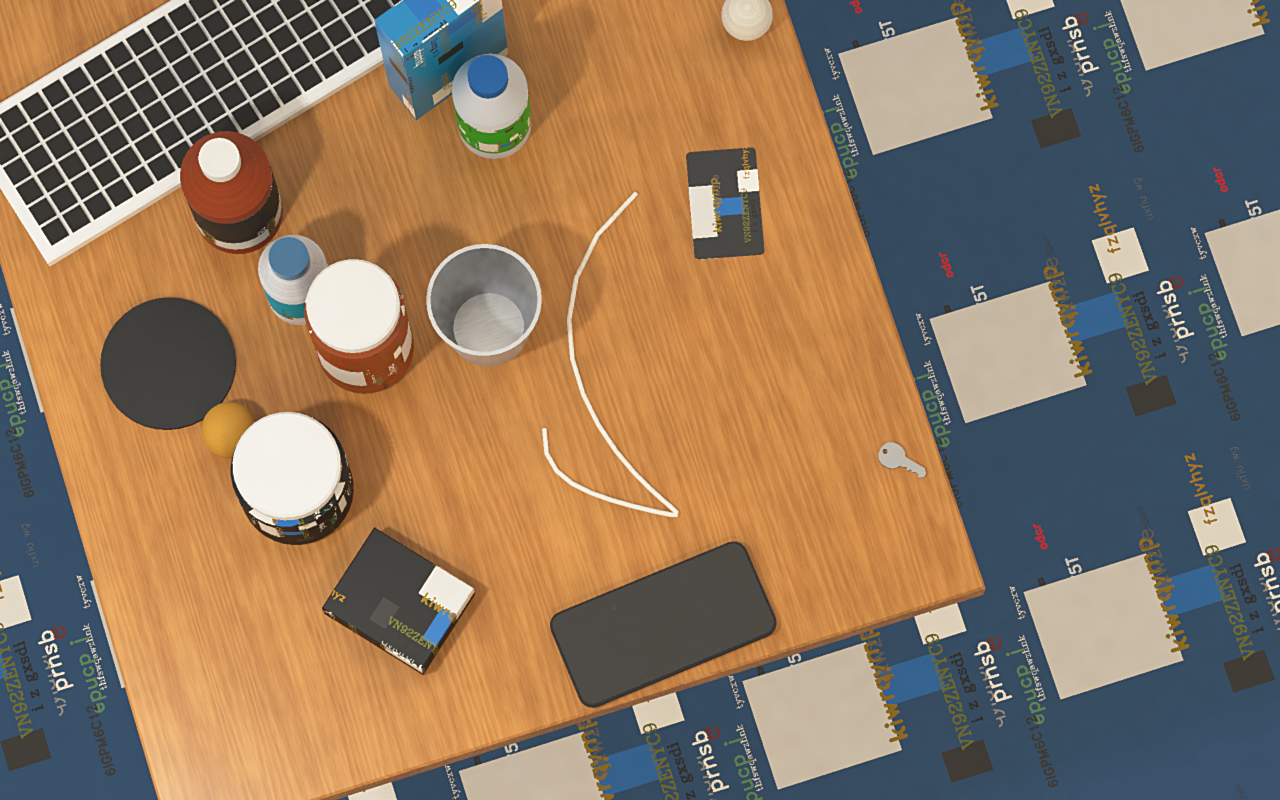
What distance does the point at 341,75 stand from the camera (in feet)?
10.77

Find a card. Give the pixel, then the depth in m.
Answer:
(725, 203), 3.271 m

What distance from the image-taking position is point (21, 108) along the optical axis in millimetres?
3278

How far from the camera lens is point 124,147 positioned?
3270 mm

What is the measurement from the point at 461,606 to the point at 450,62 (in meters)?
0.41

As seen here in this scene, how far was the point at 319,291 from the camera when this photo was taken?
311.4cm

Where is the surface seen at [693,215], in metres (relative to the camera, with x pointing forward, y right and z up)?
(3.269, 0.041, 0.142)

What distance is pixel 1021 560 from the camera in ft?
13.54

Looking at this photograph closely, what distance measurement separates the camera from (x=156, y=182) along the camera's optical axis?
3.26 meters

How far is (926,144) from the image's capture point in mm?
4220

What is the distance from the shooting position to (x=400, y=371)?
321.8 cm

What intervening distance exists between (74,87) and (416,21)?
31.1 centimetres

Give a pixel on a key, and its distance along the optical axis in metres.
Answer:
(898, 459), 3.222 metres

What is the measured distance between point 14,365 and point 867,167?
86.5 cm

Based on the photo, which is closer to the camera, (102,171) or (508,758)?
(102,171)

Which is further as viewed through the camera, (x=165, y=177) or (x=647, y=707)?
(x=647, y=707)

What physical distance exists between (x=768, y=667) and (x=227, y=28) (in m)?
1.08

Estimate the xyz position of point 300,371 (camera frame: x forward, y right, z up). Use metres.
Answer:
(3.244, -0.259, 0.022)
